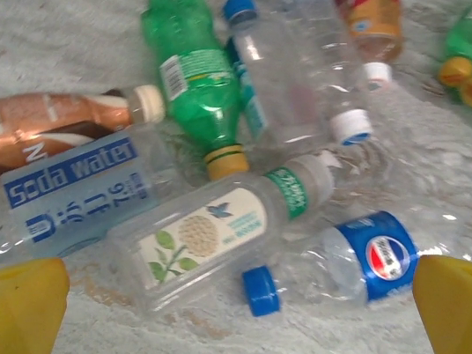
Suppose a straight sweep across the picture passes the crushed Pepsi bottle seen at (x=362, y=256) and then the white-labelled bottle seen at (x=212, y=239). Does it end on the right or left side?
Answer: left
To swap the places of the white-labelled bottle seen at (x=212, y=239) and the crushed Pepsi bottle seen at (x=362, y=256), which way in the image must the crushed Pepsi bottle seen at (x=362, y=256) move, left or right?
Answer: left
